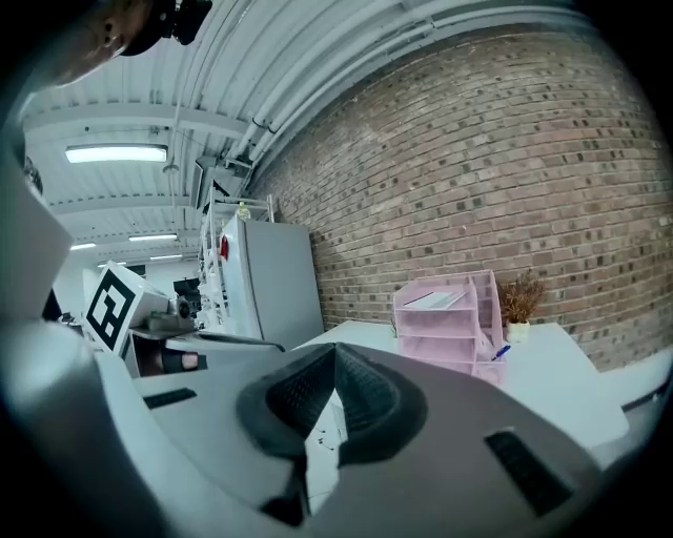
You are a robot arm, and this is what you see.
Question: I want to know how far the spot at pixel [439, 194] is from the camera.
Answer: Roughly 64.2 cm.

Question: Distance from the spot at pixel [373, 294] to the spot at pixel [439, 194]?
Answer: roughly 64.9 cm

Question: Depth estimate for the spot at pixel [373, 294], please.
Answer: Close to 94.3 cm.

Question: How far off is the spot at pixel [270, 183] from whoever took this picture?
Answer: 160.6 cm.

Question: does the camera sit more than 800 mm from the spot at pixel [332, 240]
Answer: Yes.

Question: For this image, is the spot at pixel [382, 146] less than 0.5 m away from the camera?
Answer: No.

